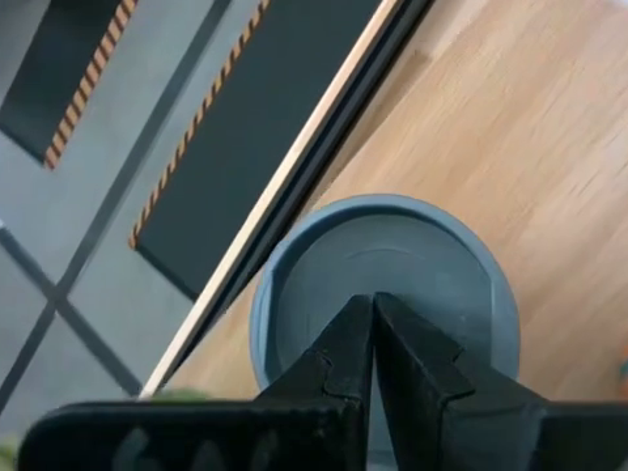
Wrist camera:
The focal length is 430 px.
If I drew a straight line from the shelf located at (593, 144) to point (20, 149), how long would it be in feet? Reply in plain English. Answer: Estimated: 7.2 feet.
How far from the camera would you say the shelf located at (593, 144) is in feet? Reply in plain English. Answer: 0.5 feet from the camera.
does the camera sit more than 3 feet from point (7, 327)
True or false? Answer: True.
